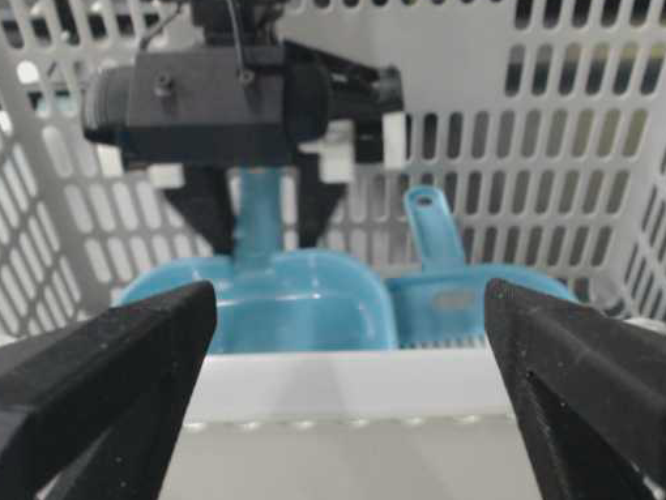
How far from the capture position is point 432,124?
45.9cm

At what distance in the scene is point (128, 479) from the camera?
0.122 m

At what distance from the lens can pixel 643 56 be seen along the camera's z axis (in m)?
0.416

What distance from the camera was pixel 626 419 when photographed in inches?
3.69

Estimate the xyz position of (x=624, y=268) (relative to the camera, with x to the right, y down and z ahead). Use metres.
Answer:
(0.162, 0.010, 0.471)

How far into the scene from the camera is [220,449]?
0.762ft

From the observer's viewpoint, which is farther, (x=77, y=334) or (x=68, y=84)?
(x=68, y=84)

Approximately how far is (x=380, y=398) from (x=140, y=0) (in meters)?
0.270

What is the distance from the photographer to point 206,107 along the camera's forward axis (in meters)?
0.324

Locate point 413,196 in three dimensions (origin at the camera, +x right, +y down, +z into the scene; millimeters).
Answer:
(43, -29, 457)

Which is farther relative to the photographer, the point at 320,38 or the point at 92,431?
the point at 320,38

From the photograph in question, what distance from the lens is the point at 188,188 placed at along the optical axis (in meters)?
0.381

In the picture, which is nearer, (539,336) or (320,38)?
(539,336)

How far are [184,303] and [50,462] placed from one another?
0.049 metres

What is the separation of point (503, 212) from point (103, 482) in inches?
14.71

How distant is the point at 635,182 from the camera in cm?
45.1

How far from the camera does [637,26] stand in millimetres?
409

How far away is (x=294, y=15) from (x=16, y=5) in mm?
131

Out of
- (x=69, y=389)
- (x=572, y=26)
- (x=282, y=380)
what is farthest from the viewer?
(x=572, y=26)

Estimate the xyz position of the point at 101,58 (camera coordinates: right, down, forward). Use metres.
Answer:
(-0.115, -0.096, 0.425)

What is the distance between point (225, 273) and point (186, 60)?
122 mm

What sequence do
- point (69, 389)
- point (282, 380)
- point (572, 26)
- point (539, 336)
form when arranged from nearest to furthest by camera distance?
point (69, 389), point (539, 336), point (282, 380), point (572, 26)

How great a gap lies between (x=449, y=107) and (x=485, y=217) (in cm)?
6.9
